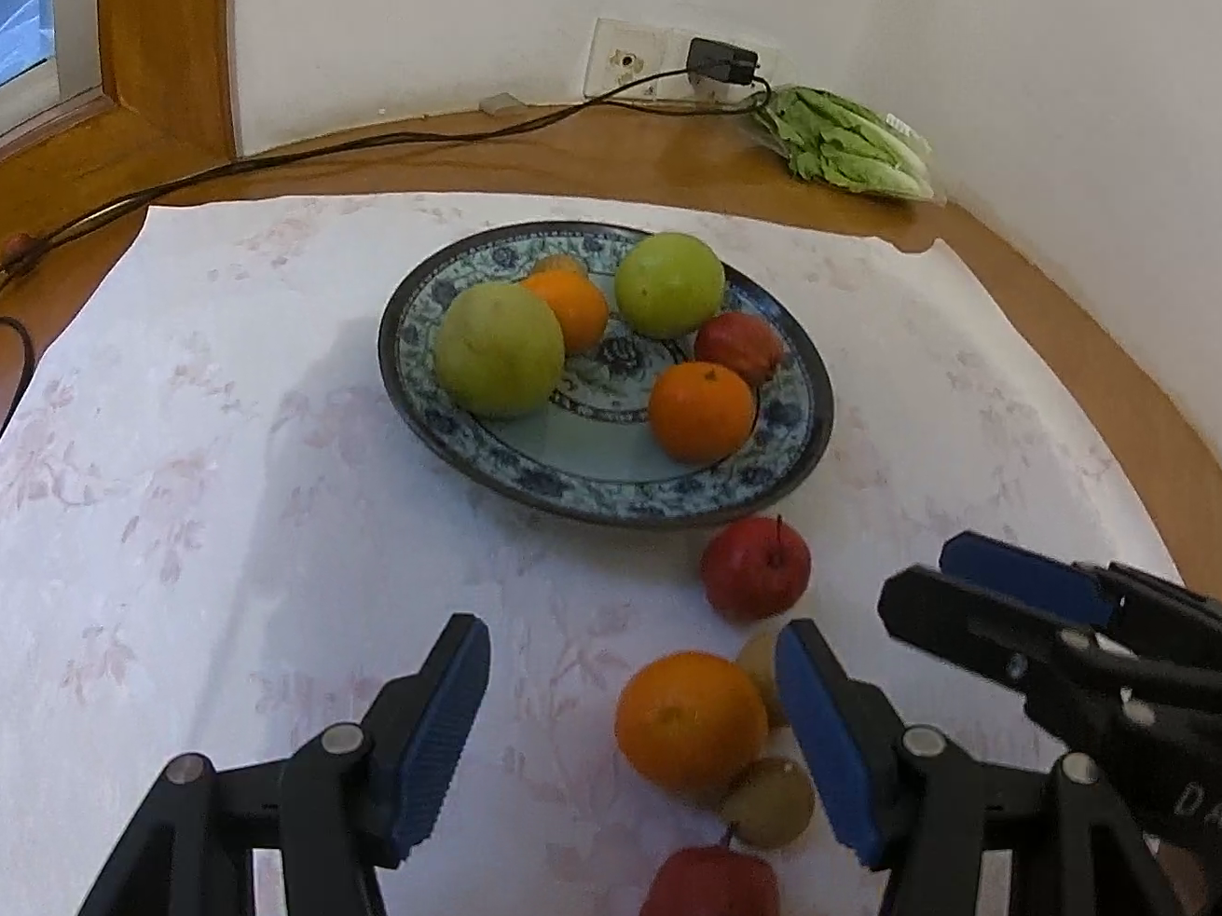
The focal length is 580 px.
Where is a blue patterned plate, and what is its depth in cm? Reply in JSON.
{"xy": [784, 477], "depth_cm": 18.5}
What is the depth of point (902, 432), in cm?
24.2
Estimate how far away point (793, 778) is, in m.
0.122
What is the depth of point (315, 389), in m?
0.186
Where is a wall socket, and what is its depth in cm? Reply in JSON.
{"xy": [630, 62], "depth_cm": 46.4}
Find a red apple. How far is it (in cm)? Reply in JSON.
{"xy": [756, 567], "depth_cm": 15.0}
